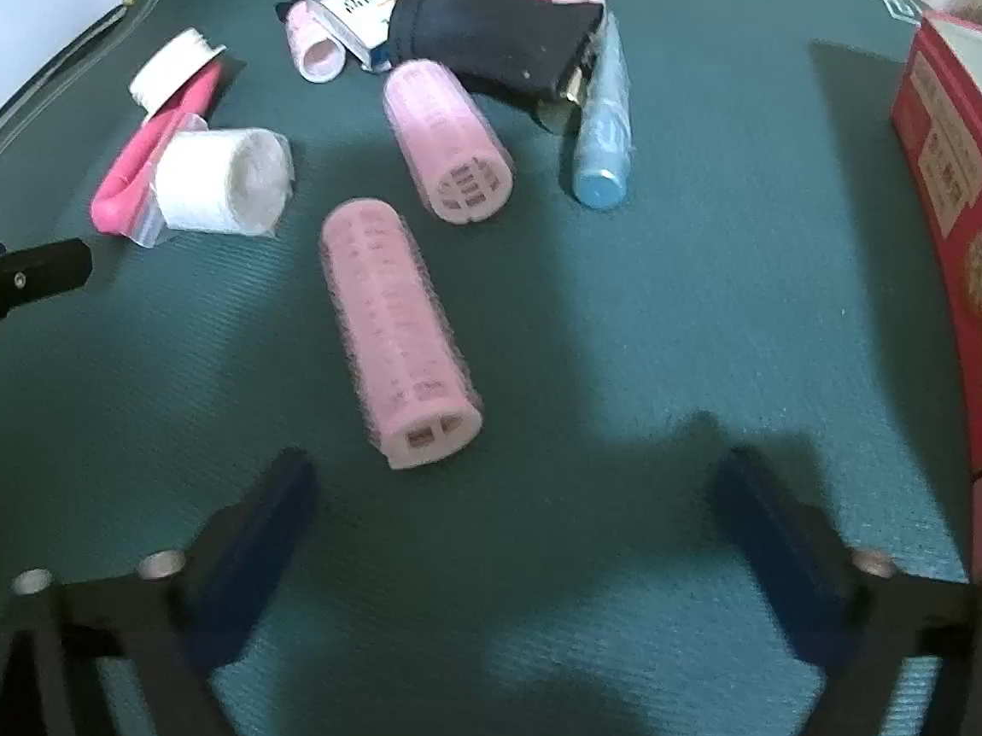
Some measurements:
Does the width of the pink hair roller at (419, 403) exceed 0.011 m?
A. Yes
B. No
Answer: A
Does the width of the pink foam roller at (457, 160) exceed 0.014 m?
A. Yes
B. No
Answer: A
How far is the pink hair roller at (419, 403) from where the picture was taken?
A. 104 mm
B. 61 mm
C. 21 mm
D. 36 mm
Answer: A
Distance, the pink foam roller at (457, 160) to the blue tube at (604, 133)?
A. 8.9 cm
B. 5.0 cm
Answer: B
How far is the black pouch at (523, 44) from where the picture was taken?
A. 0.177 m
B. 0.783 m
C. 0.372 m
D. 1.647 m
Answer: A
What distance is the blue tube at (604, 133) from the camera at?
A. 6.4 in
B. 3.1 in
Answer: A
